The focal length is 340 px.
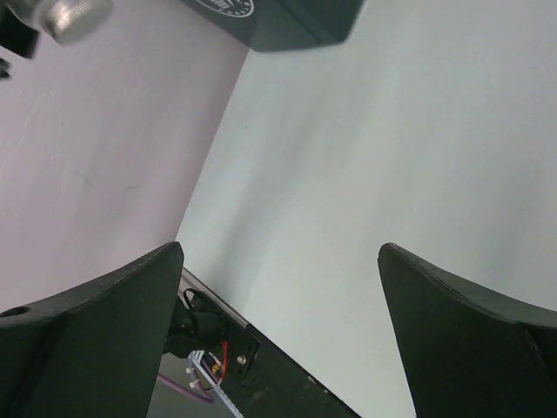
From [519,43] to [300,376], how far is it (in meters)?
0.489

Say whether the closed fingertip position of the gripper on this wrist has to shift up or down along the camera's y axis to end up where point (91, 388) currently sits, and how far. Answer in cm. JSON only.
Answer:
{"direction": "down", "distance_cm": 2.6}

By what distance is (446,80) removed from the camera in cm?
43.3

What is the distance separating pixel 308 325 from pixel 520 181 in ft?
1.022

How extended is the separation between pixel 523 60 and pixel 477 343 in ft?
1.395

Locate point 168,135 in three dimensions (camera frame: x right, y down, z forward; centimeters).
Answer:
(-25.6, -17.0, 76.3)

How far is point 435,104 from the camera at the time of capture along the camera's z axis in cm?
43.4

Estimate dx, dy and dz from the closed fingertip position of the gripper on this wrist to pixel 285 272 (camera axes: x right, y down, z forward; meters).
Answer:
(0.007, 0.078, 0.383)

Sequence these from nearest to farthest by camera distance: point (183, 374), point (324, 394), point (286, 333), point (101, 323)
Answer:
point (101, 323) → point (324, 394) → point (286, 333) → point (183, 374)

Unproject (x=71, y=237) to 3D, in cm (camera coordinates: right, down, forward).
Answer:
(-43.1, 5.3, 68.9)

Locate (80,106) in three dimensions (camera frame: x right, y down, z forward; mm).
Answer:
(-384, -198, 640)

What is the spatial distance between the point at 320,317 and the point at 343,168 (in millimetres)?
217

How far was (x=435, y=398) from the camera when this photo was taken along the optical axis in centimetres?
9.4

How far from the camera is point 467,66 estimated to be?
0.417 m

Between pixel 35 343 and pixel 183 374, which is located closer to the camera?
pixel 35 343

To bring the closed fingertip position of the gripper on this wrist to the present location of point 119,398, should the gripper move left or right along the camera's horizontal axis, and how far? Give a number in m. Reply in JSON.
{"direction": "left", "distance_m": 0.045}

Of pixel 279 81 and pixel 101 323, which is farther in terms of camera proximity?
pixel 279 81

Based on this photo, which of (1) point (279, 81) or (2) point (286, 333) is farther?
(1) point (279, 81)

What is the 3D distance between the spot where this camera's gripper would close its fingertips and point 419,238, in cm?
30.3

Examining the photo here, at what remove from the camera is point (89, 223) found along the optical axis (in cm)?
70.4

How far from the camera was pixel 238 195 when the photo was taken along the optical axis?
0.667 meters

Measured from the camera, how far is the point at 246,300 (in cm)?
57.7

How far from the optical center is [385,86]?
495mm

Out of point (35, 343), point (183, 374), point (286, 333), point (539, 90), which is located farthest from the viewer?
point (183, 374)

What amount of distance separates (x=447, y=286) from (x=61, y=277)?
2.600 feet

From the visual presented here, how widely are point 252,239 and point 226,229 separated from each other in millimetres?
85

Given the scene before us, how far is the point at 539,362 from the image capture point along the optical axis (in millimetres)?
55
